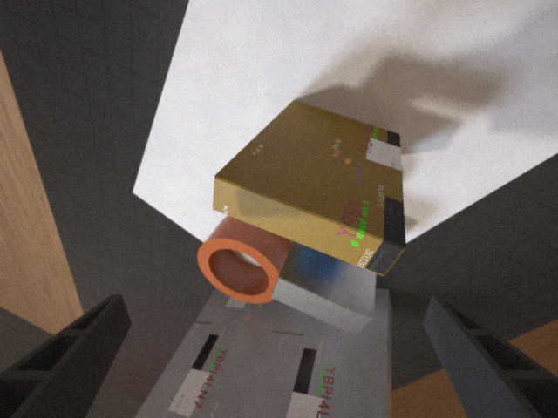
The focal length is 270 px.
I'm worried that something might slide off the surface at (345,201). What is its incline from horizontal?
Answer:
~90°
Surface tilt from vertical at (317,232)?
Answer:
~90°
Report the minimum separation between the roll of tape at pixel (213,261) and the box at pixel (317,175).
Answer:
~116 millimetres
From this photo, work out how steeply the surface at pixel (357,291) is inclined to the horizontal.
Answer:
~90°
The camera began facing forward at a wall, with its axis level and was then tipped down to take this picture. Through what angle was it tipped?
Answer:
~50°
